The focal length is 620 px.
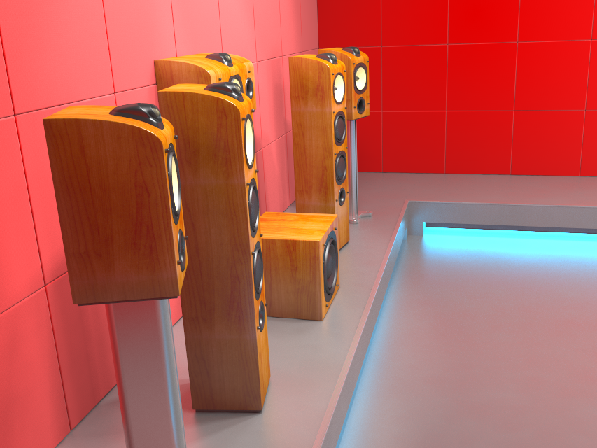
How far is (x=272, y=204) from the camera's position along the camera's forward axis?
389 cm

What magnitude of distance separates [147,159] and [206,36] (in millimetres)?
1728

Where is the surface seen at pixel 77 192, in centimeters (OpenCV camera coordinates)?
(-46, -7, 129)

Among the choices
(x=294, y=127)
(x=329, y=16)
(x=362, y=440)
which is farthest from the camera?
(x=329, y=16)

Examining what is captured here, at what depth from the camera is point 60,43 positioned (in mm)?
1848

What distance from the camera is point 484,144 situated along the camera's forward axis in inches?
188

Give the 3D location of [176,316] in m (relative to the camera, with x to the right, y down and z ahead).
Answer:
(-0.52, 0.39, 2.67)

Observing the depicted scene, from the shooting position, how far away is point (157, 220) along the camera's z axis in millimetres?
1321

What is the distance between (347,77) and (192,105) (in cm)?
200

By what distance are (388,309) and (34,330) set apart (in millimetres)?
1908

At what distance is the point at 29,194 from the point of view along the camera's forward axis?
175 cm

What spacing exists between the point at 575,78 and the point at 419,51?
3.76 feet

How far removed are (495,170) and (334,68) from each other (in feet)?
7.30

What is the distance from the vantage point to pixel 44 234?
1822 millimetres

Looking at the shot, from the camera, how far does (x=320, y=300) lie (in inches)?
102

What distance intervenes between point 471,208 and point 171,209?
3.16 m

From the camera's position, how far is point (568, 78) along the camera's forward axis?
14.6ft

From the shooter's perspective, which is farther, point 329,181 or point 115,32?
point 329,181

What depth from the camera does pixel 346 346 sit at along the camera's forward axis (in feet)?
7.91

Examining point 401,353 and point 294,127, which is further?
point 294,127

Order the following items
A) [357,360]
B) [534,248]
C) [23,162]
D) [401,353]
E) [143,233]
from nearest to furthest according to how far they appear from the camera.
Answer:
[143,233] → [23,162] → [357,360] → [401,353] → [534,248]

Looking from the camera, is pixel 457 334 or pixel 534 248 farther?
pixel 534 248

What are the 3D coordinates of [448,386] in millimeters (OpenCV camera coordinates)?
(619, 668, 2558)
